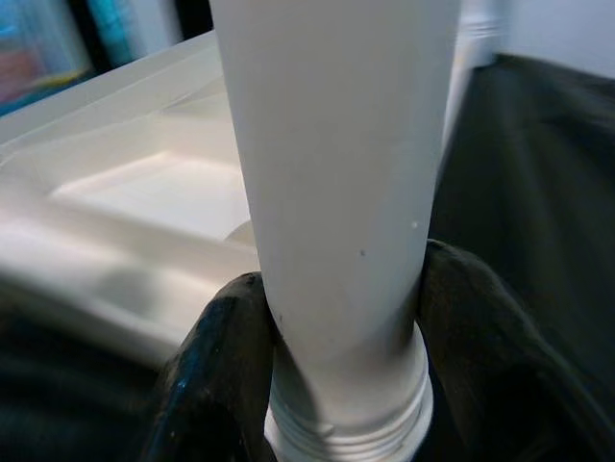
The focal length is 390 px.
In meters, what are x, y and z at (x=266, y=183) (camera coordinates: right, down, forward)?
(-0.008, -0.007, 0.066)

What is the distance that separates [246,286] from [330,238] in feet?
0.083

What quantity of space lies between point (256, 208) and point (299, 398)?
46 mm

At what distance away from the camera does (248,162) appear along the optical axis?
6.8cm

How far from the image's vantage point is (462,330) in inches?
2.70

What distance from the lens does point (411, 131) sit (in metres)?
0.062

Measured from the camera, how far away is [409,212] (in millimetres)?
67

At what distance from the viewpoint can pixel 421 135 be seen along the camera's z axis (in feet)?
0.207

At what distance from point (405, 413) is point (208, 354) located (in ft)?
0.168

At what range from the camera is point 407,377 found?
8.7cm

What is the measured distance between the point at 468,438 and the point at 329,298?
0.111 ft

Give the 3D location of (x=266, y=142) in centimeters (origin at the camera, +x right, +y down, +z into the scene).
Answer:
(-0.7, -1.3, 6.3)

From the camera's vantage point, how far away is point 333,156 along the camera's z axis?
0.201ft

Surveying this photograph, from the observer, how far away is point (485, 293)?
0.069 meters

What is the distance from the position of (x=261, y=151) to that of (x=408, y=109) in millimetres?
24

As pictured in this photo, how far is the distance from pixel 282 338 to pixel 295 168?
3.7 cm

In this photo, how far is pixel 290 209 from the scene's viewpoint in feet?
0.216

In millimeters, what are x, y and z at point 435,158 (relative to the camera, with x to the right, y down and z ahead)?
(22, -12, 68)
